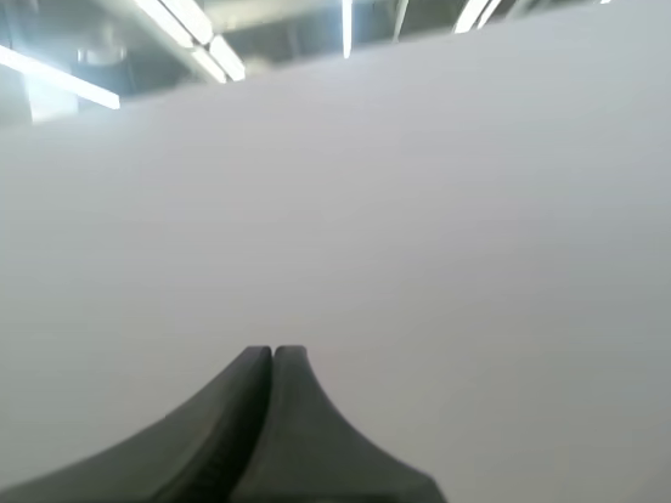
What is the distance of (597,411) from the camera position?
488 millimetres

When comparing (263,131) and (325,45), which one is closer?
(263,131)

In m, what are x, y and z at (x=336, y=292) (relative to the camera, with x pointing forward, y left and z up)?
(0.488, 0.000, -0.042)

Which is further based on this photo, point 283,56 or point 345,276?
point 283,56

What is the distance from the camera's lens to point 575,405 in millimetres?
488

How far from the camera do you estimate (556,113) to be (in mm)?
450

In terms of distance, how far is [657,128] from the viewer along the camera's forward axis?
447 millimetres

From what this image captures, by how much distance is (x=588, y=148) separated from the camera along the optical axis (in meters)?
0.453

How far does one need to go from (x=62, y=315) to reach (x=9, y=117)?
3.232 meters

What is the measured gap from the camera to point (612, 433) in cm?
49.0

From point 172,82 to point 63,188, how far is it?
10.820 feet

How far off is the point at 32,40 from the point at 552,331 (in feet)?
10.597

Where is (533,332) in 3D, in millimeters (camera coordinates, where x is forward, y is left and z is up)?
(481, -201, -82)

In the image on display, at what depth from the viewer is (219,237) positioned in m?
0.487

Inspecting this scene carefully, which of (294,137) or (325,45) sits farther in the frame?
(325,45)

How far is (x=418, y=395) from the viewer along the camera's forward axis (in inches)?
19.55

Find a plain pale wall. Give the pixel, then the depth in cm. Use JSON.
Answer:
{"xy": [479, 269], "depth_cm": 47.6}

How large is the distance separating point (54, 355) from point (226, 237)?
0.241m
